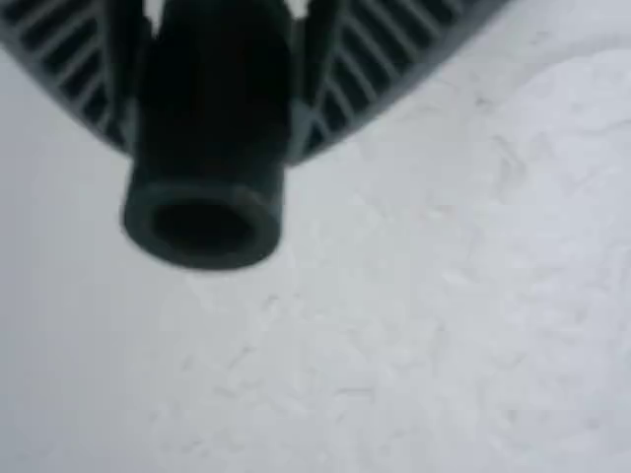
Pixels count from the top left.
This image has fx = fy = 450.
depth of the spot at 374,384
I'd say 26cm.
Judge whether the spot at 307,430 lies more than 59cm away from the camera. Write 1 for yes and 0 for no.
0
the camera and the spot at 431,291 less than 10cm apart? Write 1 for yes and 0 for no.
0
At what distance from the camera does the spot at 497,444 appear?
Somewhere near 26cm.
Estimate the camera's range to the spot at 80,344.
27cm from the camera.
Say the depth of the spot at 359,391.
The camera is 26cm from the spot at 359,391.
